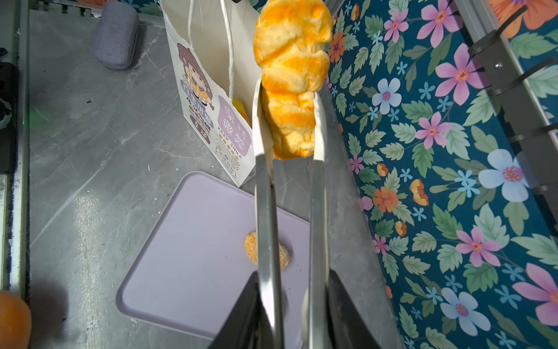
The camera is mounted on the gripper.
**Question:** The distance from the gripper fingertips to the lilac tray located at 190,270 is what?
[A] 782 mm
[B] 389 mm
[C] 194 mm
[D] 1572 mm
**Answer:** B

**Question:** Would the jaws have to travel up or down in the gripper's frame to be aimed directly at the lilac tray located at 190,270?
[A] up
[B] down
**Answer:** B

